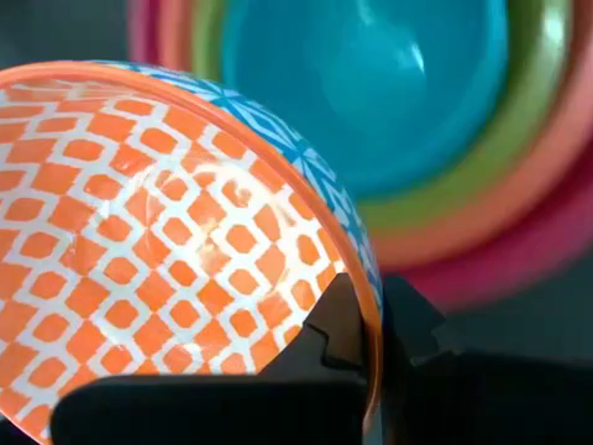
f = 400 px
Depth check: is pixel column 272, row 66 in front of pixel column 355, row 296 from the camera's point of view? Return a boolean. false
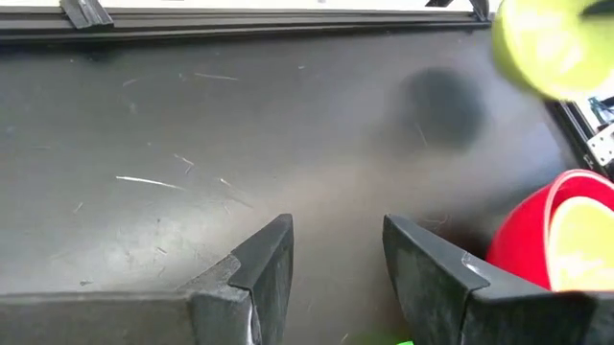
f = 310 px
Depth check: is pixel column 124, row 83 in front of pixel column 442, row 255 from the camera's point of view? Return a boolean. false
